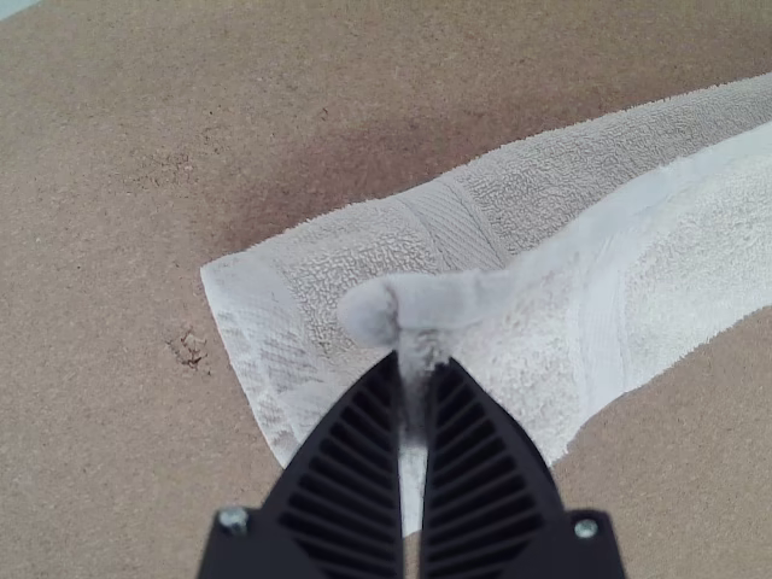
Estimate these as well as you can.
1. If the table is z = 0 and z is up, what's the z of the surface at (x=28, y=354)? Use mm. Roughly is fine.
0
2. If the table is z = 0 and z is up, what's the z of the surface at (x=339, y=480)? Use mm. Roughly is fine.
143
